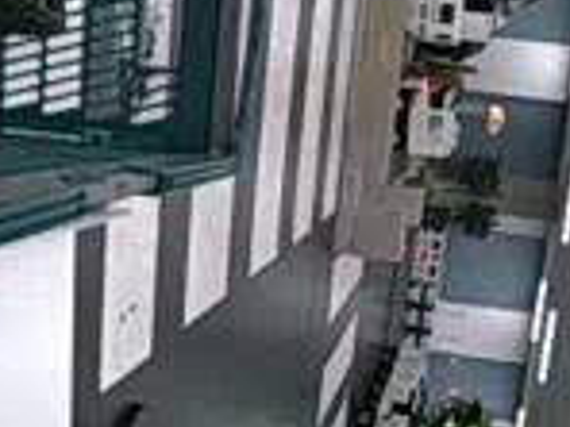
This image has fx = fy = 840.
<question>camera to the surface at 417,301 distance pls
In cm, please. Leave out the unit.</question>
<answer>1239.2</answer>
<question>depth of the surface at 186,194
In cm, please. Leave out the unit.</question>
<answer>316.6</answer>
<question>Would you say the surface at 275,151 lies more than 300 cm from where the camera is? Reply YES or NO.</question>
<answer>YES</answer>
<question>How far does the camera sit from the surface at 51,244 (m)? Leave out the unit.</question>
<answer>0.622</answer>
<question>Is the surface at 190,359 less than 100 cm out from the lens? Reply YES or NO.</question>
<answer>NO</answer>
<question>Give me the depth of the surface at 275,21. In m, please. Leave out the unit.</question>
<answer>4.078</answer>
